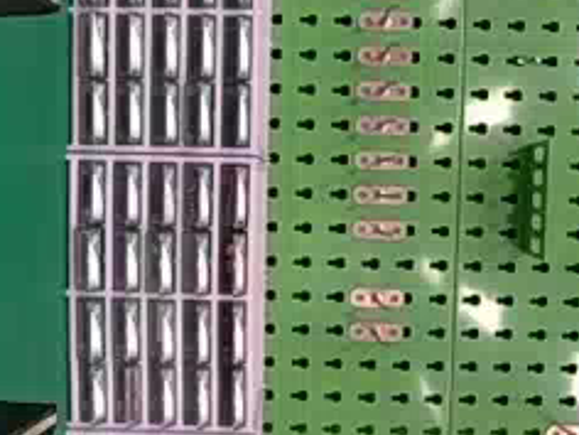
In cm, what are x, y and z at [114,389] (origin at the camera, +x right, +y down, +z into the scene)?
(-20.7, 20.4, 64.0)

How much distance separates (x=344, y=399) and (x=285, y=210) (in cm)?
29.1

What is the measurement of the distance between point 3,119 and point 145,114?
0.159 metres

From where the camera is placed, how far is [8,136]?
510 millimetres

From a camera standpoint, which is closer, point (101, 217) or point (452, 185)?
point (101, 217)

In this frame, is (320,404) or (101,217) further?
(320,404)

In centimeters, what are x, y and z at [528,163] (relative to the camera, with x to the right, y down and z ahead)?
(33.7, -7.6, 72.7)

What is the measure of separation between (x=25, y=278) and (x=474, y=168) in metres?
0.587

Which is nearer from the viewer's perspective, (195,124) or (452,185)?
(195,124)

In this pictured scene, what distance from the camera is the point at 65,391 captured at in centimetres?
63.6

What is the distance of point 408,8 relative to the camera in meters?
0.745

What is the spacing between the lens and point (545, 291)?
0.755m

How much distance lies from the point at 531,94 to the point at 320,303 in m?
0.428

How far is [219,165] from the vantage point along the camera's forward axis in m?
0.616

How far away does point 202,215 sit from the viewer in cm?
61.5

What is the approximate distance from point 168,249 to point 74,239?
0.364 ft

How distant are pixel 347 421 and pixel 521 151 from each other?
469 mm

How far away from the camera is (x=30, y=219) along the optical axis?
0.553 metres

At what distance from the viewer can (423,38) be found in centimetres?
74.6

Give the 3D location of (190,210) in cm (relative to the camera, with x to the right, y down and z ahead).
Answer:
(-11.5, -0.9, 62.5)

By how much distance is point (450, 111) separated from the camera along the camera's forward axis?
29.50 inches
